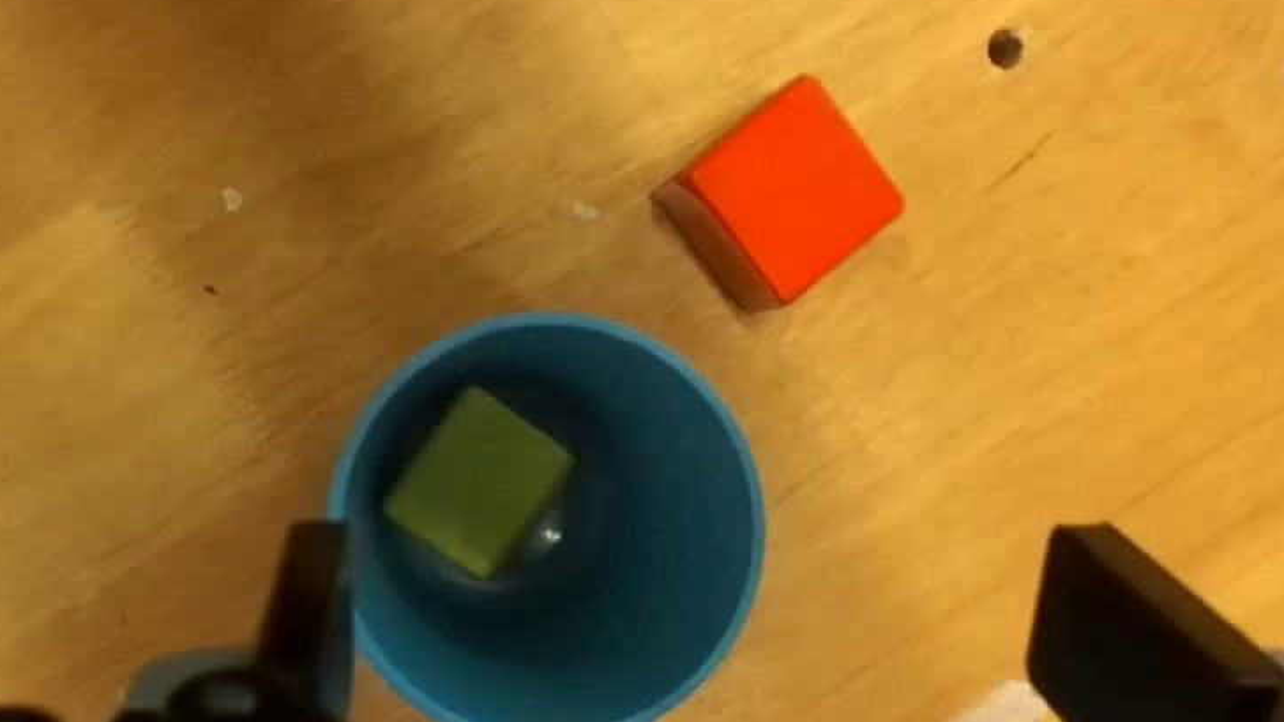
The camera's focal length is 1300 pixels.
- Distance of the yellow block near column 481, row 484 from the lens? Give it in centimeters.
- about 29.1 cm
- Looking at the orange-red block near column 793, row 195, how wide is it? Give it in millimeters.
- about 48 mm
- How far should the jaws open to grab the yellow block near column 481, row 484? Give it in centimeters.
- about 3.1 cm
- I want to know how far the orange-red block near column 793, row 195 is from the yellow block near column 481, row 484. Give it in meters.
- about 0.100 m
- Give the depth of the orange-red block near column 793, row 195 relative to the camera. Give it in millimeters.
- about 302 mm
